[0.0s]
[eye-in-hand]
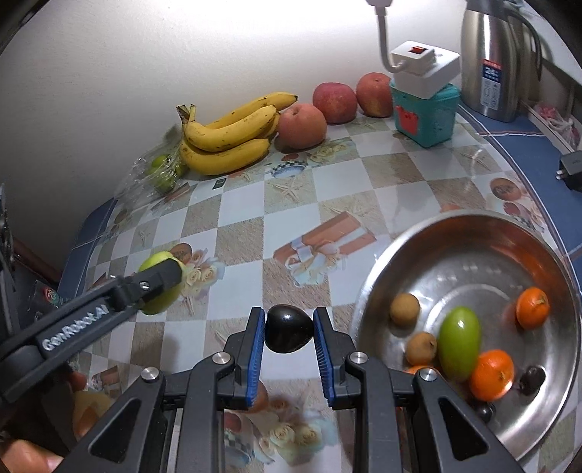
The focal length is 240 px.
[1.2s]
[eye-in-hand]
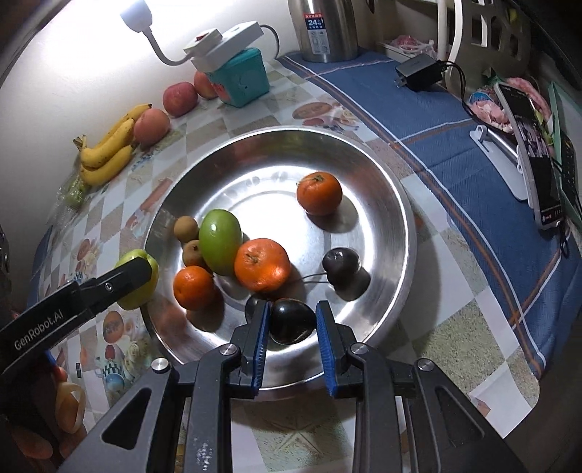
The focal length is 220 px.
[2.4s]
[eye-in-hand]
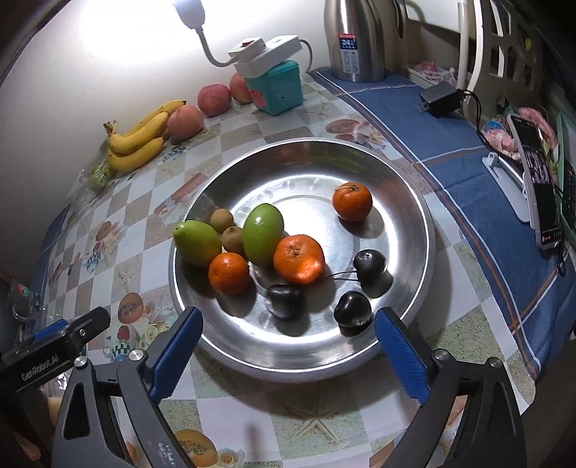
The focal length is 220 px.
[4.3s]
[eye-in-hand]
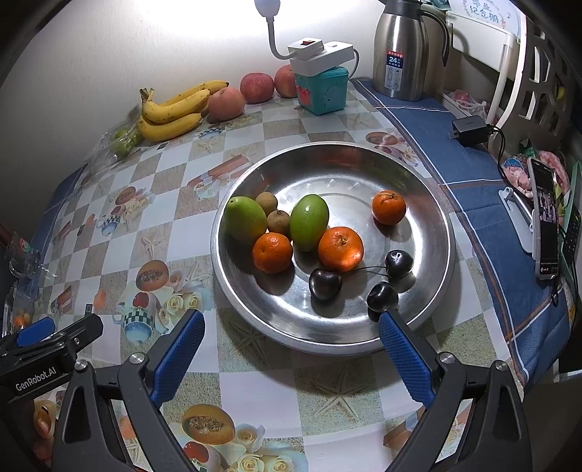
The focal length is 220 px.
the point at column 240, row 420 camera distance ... 14.5 cm.
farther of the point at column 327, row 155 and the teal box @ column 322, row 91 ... The teal box @ column 322, row 91.
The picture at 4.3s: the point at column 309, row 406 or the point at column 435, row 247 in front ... The point at column 309, row 406.
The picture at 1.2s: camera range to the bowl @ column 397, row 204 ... 14.4 cm.
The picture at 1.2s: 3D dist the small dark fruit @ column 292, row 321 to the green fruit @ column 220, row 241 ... 8.6 cm.
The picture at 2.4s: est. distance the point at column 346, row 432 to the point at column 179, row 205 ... 31.2 cm.
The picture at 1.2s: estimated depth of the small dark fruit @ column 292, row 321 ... 11.2 cm.
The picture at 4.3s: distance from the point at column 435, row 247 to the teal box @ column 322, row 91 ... 30.1 cm.
